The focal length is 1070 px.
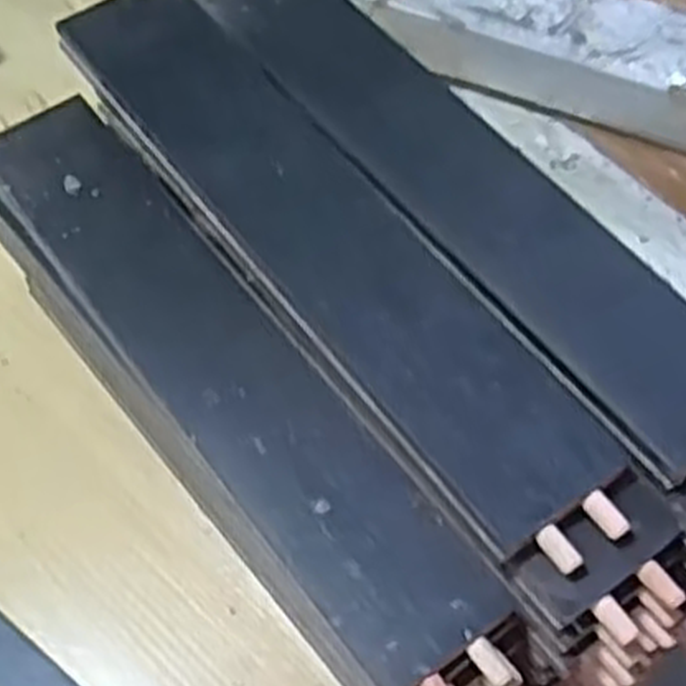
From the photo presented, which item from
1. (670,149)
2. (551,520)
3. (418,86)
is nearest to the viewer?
(551,520)

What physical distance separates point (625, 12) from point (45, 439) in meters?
0.404

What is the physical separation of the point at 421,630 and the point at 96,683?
16.6 cm

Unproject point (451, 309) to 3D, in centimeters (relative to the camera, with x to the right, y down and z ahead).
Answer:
(3.8, -1.2, 38.0)

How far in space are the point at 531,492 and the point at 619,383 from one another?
0.166 feet

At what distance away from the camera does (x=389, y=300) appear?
0.381m

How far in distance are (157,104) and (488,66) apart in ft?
0.864

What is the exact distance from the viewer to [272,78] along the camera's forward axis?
17.06 inches

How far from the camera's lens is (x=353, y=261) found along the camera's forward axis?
389mm

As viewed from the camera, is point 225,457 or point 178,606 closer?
point 225,457

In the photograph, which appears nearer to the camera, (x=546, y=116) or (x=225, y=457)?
(x=225, y=457)

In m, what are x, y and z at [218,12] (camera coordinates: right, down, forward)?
(-0.053, -0.139, 0.453)

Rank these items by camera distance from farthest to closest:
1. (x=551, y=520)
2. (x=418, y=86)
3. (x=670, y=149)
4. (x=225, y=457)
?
(x=670, y=149), (x=418, y=86), (x=225, y=457), (x=551, y=520)

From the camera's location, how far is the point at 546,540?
34.6cm

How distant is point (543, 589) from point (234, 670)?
16.2 cm

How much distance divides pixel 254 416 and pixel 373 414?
49 millimetres

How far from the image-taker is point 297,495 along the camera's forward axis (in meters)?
0.377

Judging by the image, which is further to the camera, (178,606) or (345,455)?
(178,606)

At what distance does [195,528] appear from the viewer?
0.481 meters

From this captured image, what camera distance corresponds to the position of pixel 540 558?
348mm

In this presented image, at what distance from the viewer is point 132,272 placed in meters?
0.416

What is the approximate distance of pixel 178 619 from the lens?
461mm

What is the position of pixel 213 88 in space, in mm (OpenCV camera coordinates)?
(-52, -102, 430)
